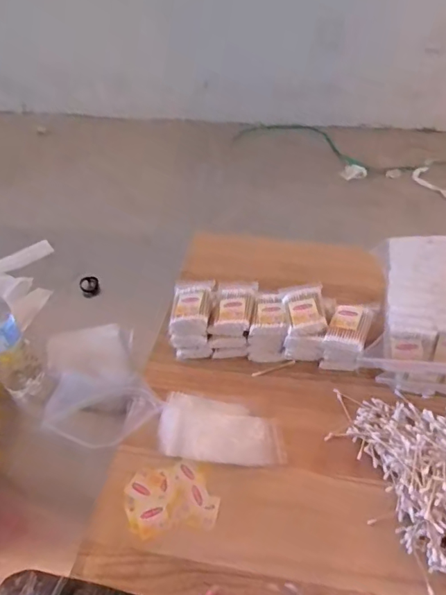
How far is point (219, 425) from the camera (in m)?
0.650
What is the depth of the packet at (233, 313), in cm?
73.6
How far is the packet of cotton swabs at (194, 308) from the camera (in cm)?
74.6
